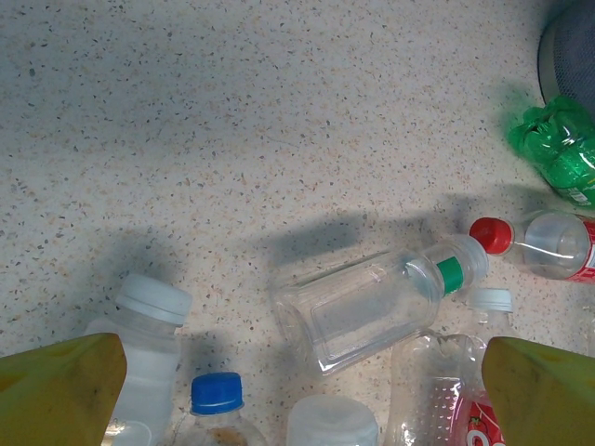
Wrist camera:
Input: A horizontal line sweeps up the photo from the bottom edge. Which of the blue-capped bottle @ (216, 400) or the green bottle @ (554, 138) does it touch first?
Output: The blue-capped bottle
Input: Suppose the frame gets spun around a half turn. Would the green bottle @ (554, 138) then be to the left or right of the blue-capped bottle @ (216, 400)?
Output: Left
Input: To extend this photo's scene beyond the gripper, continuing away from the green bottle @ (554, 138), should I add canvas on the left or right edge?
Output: Left
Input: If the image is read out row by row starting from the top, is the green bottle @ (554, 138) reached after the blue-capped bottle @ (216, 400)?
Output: No
